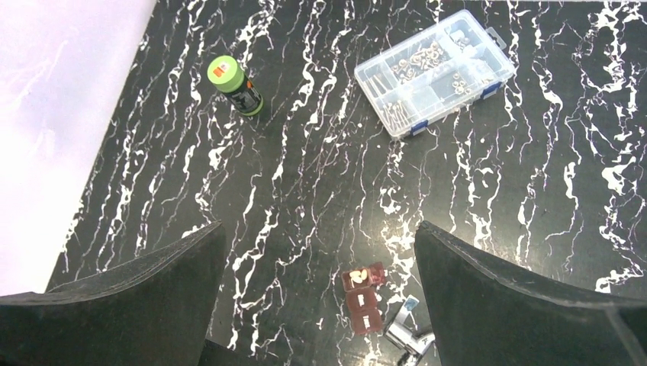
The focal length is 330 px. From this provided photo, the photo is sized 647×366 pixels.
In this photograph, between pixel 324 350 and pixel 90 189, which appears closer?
pixel 324 350

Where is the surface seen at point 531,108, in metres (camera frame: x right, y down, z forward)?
(0.313, -0.117, 0.495)

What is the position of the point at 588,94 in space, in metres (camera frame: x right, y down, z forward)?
(0.391, -0.136, 0.483)

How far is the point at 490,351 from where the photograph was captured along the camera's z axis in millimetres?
82

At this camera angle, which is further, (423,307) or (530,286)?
(423,307)

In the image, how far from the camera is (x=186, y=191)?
0.582 metres

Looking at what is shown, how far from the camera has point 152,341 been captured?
8.5 centimetres

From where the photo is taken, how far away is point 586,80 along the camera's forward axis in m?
0.489

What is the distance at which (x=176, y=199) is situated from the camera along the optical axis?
0.581 metres

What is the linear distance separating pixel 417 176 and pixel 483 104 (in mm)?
155

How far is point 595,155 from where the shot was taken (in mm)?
460

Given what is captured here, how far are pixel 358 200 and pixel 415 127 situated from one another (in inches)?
5.42

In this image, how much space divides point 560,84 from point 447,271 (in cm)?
53.1

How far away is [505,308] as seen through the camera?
75 millimetres

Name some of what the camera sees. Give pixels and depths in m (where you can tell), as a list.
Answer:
- dark red-brown container (364,301): 0.452 m
- green-capped bottle (236,85): 0.509 m
- clear compartment box (434,70)

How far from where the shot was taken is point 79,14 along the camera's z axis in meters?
0.603

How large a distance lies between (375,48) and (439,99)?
16.6 cm

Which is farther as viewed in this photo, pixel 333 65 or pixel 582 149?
pixel 333 65
